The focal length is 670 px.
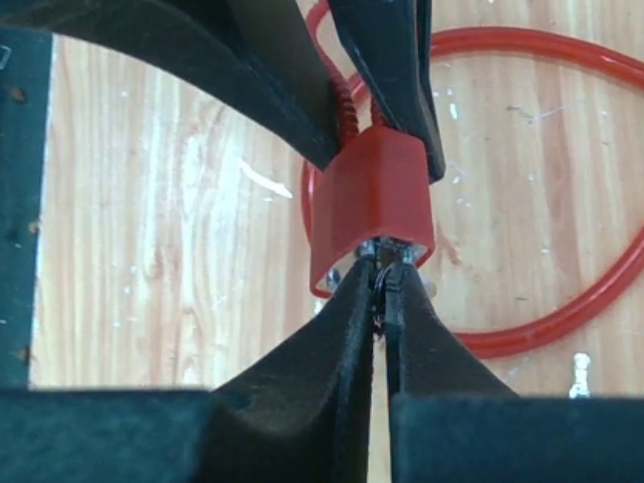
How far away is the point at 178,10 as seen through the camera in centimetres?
12.1

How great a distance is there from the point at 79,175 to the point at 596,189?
0.269 metres

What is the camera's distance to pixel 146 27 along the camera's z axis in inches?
4.82

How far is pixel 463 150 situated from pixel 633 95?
0.103 metres

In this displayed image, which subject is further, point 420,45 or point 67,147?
point 67,147

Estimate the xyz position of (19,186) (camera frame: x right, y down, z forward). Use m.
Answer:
(-0.153, -0.029, 0.362)

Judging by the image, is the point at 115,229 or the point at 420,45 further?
the point at 115,229

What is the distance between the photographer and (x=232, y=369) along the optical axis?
33.8 centimetres

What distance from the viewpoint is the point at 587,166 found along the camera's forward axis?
1.123ft

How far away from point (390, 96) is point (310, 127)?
22mm

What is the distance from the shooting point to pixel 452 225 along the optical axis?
34.2cm

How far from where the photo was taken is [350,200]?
0.155 meters

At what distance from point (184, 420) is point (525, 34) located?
0.355 m

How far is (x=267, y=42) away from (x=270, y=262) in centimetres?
20.0

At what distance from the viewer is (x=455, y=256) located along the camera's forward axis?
13.38 inches

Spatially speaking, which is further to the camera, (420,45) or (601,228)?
(601,228)

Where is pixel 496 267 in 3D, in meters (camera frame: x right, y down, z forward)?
(0.090, 0.013, 0.338)

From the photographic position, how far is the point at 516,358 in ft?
1.087

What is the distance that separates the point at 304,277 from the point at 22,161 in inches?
6.23

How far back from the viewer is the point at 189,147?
0.355 m

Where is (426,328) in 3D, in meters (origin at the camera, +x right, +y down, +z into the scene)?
(0.017, 0.014, 0.104)
